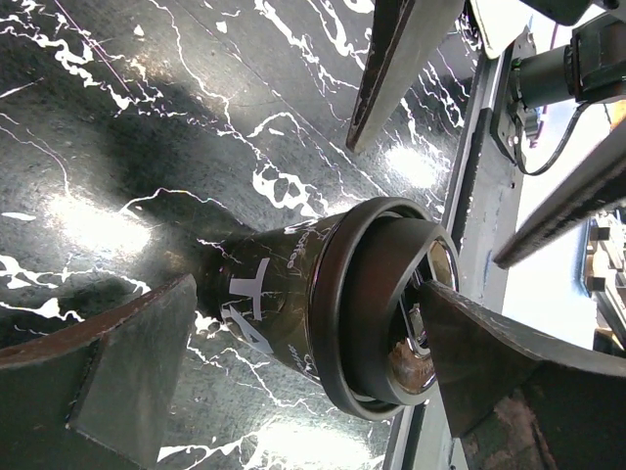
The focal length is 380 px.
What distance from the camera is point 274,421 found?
0.233 metres

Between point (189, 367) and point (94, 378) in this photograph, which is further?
point (189, 367)

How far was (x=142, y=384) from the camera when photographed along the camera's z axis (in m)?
0.100

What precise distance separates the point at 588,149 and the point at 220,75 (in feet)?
2.657

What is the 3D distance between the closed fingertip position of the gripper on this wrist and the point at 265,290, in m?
0.019

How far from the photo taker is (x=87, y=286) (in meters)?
0.167

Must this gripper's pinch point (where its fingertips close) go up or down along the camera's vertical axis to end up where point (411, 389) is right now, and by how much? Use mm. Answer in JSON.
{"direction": "down", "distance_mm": 35}

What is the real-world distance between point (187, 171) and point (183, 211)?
21 mm

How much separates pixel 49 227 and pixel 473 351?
167 millimetres

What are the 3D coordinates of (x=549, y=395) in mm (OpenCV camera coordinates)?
(43, 28, 69)

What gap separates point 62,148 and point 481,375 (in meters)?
0.180

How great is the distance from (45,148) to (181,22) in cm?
9.6

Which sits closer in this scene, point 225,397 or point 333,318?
point 333,318

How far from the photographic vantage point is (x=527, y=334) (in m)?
0.090

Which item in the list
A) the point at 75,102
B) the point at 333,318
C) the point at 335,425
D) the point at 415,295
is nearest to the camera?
the point at 333,318

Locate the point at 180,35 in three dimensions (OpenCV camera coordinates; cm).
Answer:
(-7.0, -10.6, 19.8)

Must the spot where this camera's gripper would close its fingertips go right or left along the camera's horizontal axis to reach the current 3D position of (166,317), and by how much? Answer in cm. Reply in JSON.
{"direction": "left", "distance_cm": 4.3}

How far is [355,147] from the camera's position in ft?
0.479

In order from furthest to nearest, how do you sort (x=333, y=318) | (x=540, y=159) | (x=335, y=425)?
(x=540, y=159), (x=335, y=425), (x=333, y=318)

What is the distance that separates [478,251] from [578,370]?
0.382m

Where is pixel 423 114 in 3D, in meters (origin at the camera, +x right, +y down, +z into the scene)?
(0.101, -0.116, 0.355)

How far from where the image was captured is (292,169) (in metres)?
0.248

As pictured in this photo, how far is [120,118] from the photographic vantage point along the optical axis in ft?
0.583

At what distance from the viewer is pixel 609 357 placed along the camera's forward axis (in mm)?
77

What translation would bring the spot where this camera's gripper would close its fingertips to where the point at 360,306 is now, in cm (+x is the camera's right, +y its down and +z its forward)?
(1.7, 0.3, -2.6)

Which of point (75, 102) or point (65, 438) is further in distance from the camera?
point (75, 102)

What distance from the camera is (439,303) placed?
126 mm
